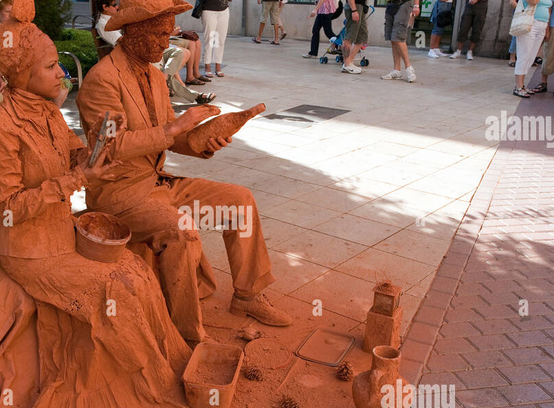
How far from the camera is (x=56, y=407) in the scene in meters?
3.09

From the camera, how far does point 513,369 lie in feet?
13.0

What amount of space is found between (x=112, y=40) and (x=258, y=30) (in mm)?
9609

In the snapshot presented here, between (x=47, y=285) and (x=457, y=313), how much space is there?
9.09ft

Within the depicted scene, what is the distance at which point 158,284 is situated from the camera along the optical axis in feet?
11.2

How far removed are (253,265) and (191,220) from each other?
629 mm

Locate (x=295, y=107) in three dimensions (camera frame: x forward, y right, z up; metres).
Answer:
(10.60, 0.28, 1.48)

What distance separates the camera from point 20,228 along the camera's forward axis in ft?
10.1

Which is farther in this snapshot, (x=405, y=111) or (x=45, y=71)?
(x=405, y=111)

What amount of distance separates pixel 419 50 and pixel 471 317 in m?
14.2

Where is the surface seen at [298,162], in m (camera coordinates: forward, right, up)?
(7.81, 0.24, 0.48)

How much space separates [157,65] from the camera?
32.2 ft

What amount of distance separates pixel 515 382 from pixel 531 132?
21.8ft

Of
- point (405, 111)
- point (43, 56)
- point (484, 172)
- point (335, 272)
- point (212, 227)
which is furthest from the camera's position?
point (405, 111)

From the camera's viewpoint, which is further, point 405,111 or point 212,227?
point 405,111

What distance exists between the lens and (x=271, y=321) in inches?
165

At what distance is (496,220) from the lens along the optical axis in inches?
253

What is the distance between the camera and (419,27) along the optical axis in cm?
1835

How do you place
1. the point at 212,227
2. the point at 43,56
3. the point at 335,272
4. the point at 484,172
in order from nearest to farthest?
the point at 43,56 < the point at 212,227 < the point at 335,272 < the point at 484,172

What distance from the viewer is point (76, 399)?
3.11 meters

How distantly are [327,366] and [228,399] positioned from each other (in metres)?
0.78

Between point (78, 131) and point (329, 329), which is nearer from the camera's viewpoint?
point (329, 329)

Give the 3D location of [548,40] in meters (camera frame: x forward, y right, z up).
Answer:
(12.39, 4.68, 2.82)
